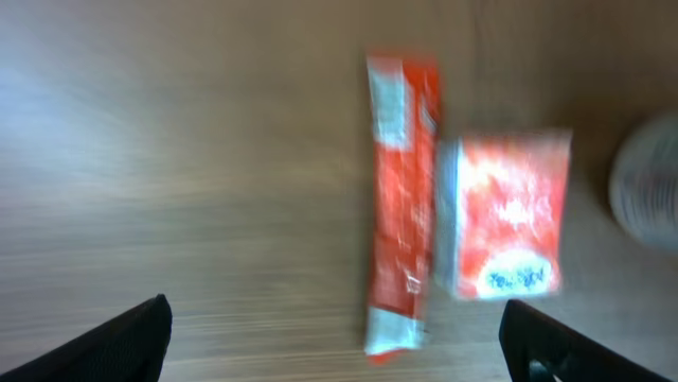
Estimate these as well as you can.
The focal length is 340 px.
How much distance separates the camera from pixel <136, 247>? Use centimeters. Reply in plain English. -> Pixel <136, 247> sits 16.7 centimeters from the camera.
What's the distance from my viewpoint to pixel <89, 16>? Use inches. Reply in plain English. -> Pixel <89, 16> has a depth from the camera of 6.0 inches.
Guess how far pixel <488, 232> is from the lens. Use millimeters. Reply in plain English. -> Pixel <488, 232> appears at a camera distance of 149 millimeters.
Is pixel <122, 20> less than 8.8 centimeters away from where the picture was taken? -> No.
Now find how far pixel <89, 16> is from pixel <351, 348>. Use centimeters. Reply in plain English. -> In the real scene, pixel <351, 348> and pixel <89, 16> are separated by 20.4 centimeters, point to point.
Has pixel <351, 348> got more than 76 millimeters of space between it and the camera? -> Yes.
